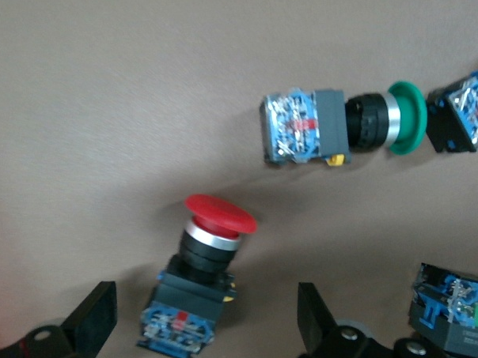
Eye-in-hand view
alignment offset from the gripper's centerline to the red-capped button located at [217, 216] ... 1 centimeter to the right and 4 centimeters up
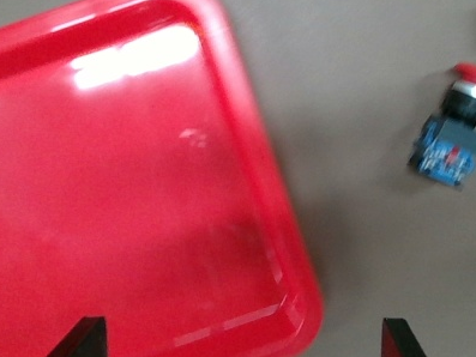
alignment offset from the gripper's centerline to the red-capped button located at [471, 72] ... 14 centimeters to the right and 10 centimeters up
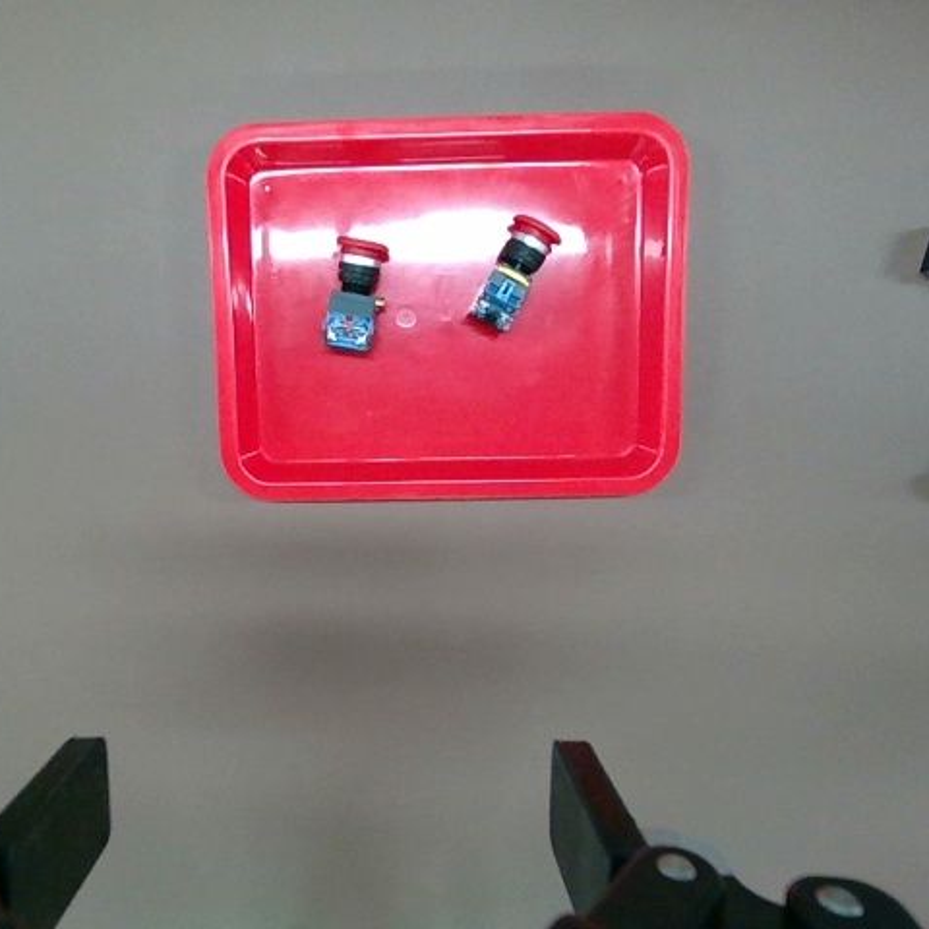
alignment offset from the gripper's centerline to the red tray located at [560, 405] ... 14 centimeters to the right and 8 centimeters up
